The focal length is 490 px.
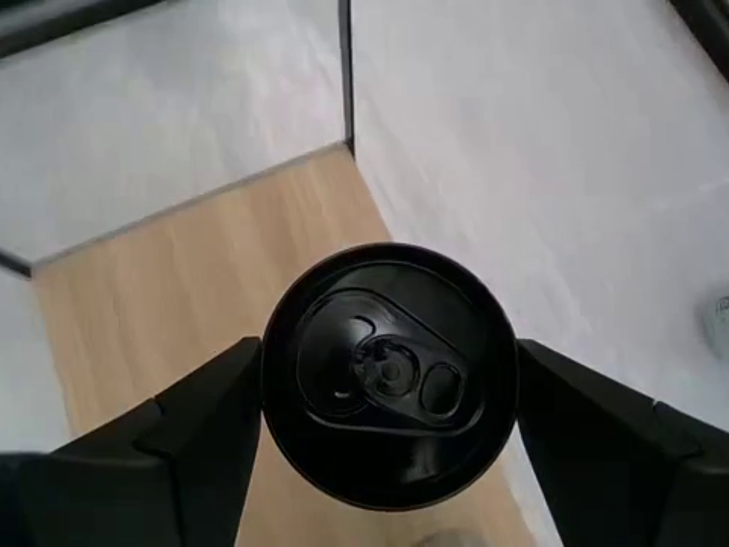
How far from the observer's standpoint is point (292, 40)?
363 mm

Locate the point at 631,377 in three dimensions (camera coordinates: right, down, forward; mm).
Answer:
(157, 61, 296)

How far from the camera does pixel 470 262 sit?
31.6 cm

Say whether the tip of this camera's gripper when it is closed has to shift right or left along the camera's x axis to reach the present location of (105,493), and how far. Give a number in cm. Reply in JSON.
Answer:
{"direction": "left", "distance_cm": 2.9}

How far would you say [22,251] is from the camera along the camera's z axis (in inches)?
12.45

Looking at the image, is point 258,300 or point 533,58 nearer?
point 258,300

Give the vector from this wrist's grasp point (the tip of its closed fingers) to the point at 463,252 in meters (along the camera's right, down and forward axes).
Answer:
(0.058, -0.032, 0.208)

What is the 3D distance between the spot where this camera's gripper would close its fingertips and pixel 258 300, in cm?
16.1

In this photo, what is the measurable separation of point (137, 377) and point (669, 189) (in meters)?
0.345

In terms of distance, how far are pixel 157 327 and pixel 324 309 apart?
0.188 m

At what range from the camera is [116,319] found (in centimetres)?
25.4

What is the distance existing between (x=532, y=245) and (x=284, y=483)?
20.6cm

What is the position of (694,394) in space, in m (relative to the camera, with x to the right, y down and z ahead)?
(0.192, 0.071, 0.294)

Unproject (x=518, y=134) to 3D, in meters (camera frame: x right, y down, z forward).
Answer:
(0.105, -0.095, 0.341)

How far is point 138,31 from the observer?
365 millimetres

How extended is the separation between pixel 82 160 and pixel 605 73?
0.375 m

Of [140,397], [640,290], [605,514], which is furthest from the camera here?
[640,290]

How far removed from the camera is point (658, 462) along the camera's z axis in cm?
6.3

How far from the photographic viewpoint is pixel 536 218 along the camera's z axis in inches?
12.75

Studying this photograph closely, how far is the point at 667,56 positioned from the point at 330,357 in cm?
38.3

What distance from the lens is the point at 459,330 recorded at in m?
0.097

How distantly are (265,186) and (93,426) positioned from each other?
15.5 centimetres

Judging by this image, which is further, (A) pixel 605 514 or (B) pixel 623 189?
(B) pixel 623 189

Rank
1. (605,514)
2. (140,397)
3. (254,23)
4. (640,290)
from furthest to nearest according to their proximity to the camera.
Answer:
(254,23), (640,290), (140,397), (605,514)

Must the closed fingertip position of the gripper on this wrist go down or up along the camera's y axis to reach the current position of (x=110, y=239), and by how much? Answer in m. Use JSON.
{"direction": "up", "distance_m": 0.038}

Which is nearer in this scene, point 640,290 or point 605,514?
point 605,514

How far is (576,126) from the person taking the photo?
1.124 ft
